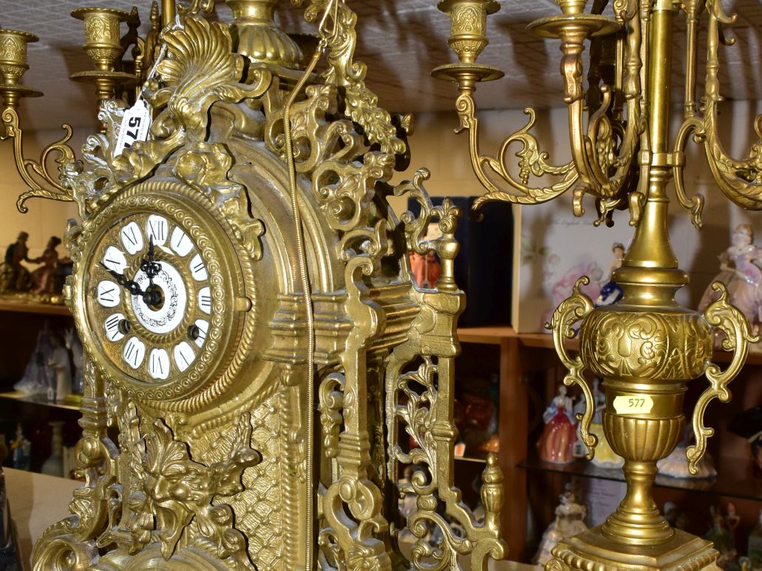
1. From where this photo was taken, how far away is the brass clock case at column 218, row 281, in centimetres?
About 83.6 centimetres from the camera.
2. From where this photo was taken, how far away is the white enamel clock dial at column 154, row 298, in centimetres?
About 86.0 centimetres from the camera.
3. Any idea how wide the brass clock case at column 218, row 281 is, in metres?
Approximately 0.129 metres.
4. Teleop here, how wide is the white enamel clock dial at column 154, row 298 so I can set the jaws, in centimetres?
10.5 centimetres, roughly.
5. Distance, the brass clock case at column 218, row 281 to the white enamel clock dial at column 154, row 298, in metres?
Roughly 0.047 metres in a straight line.
